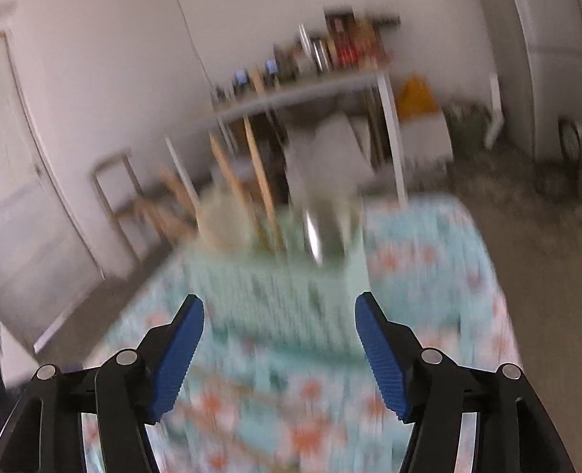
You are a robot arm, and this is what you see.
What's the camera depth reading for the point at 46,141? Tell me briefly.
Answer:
The point at 46,141 sits about 48.9 inches away.
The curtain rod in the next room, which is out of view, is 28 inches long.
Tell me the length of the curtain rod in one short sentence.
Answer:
The curtain rod is 28 inches long.
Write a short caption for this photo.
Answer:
Utensil container on a floral cloth
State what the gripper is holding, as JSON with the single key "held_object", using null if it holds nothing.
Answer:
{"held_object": null}
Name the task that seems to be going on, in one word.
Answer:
Sorting
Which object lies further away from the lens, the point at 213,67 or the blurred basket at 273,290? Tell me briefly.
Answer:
The point at 213,67 is farther.
